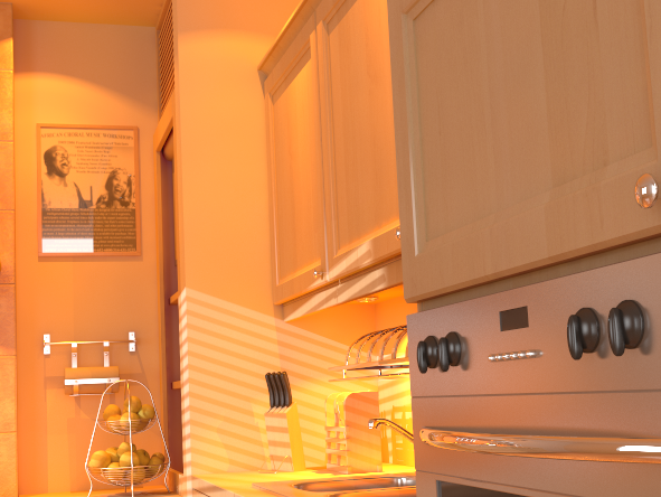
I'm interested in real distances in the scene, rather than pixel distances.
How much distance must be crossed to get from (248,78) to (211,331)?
2.66ft

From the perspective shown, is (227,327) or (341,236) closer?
(341,236)

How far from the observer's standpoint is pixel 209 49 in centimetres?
313

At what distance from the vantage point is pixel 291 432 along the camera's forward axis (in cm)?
285

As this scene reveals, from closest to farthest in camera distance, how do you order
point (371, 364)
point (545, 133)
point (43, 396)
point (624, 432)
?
point (624, 432) < point (545, 133) < point (371, 364) < point (43, 396)

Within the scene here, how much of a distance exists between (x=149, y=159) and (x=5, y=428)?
1.11m

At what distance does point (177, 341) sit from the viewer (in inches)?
144

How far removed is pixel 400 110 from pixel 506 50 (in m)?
0.27

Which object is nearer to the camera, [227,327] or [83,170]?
[227,327]

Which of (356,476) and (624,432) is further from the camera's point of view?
(356,476)

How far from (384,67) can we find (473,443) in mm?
1302

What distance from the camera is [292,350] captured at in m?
3.05

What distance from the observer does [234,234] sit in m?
3.06

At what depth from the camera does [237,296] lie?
9.94ft

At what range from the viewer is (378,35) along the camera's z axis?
2154 mm

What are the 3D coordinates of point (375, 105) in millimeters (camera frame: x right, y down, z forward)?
(97, -311, 2177)

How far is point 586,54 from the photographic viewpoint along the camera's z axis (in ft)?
2.82

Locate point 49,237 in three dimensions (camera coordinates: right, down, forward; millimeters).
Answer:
(-1016, -38, 3575)

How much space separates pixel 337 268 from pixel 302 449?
0.71m

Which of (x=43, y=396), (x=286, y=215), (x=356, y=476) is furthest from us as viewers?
(x=43, y=396)

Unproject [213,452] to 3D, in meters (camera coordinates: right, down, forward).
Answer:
(-0.35, 0.61, 2.94)

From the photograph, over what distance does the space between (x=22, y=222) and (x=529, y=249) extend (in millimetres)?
2930

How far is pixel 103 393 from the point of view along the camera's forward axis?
3.22 m
